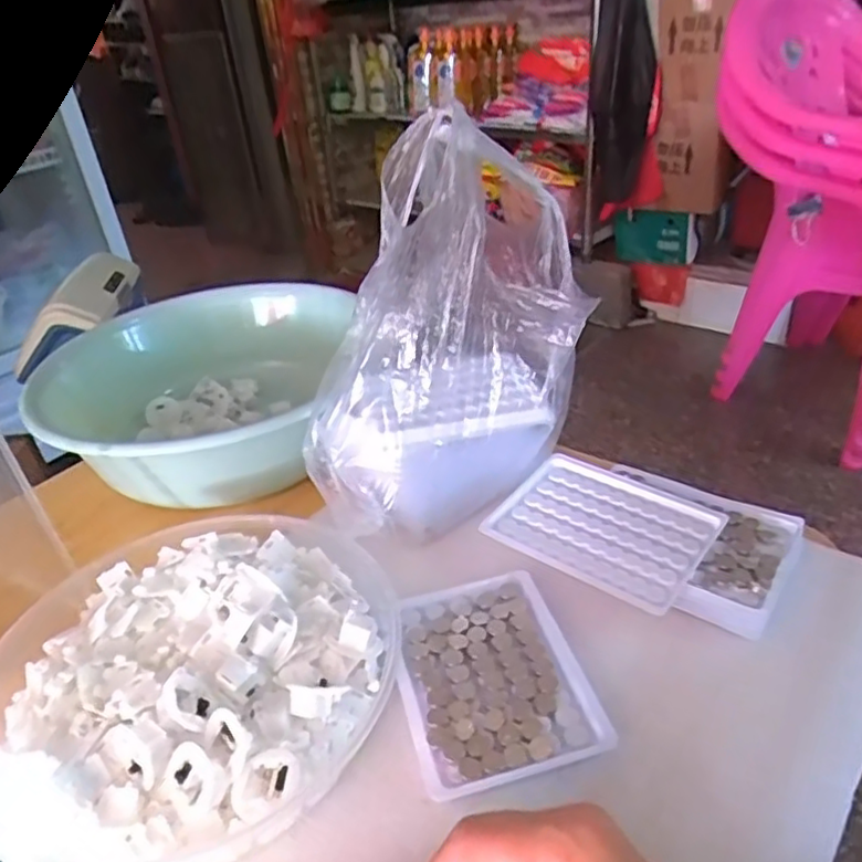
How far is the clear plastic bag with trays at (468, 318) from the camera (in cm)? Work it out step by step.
Edge pixels: (474, 121), (353, 530)
Real size ≈ 27.8 cm
Apparent size = √((474 − 353)² + (530 − 121)²) = 427 px
Focal length ≈ 710 px
Depth = focal length × real size ÷ apparent size = 710 × 27.8 ÷ 427 = 46.2 cm
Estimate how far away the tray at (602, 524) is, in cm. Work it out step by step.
Edge pixels: (519, 486), (696, 568)
Real size ≈ 12.8 cm
Apparent size = √((696 − 519)² + (568 − 486)²) = 195 px
Depth = focal length × real size ÷ apparent size = 710 × 12.8 ÷ 195 = 46.6 cm
